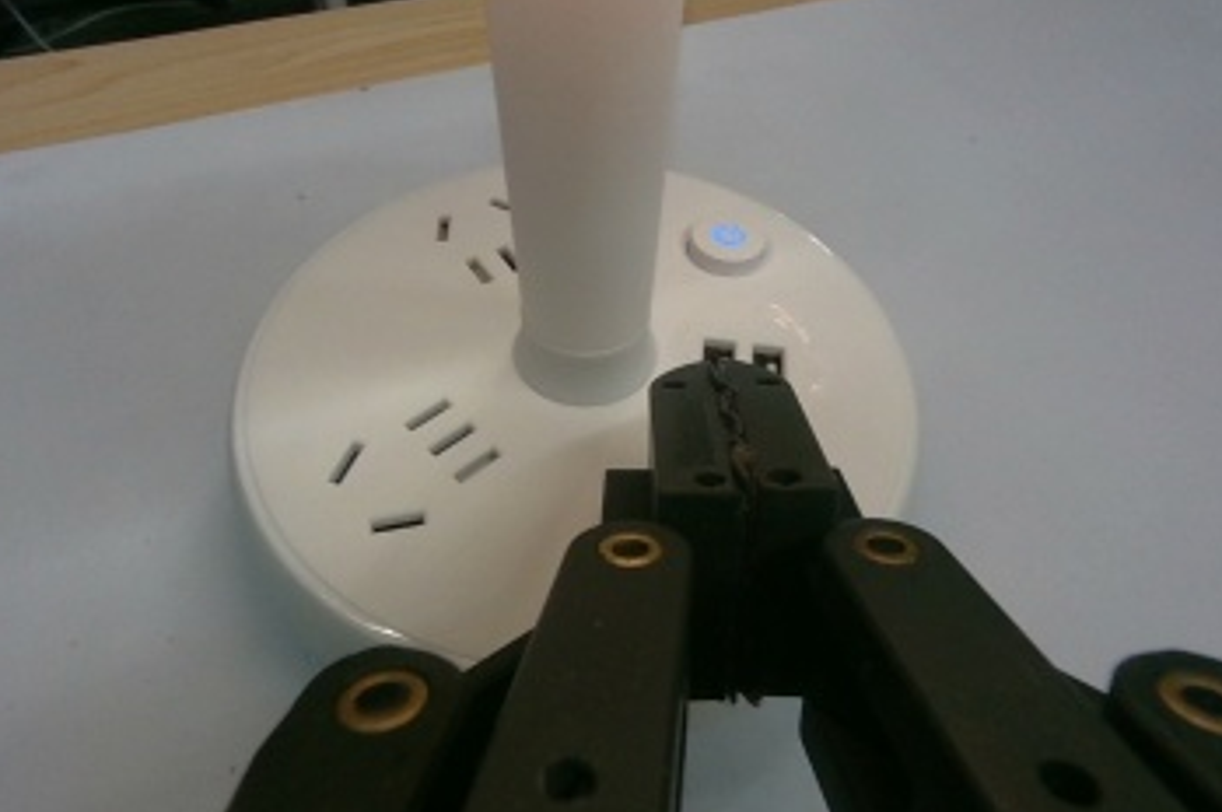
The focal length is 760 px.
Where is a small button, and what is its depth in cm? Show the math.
Location: (726, 239)
Endpoints: (688, 246), (768, 246)
Apparent size = 768 - 688 = 80 px
Real size ≈ 1.6 cm
Depth = focal length * real size / apparent size = 760 * 1.6 / 80 = 15.2 cm
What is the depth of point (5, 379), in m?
0.161
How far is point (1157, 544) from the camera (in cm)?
15.0
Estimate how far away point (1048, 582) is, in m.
0.144
